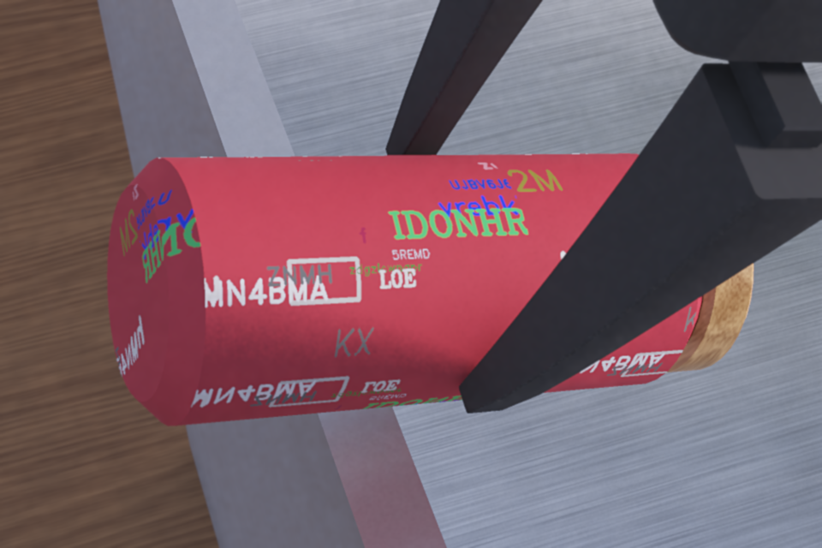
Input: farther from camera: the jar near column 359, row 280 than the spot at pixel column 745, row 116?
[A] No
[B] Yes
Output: [B]
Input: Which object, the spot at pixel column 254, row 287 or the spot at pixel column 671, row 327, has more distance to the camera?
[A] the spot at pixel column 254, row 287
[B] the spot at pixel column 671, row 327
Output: [B]
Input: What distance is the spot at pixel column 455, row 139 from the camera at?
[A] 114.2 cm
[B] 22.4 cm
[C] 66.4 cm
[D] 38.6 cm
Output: [C]
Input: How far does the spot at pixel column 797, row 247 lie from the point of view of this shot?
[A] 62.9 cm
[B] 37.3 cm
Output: [A]
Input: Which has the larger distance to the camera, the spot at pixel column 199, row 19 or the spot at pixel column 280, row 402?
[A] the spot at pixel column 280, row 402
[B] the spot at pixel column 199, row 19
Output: [B]
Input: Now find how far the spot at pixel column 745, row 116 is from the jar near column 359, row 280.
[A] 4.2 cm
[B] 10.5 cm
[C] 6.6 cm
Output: [B]
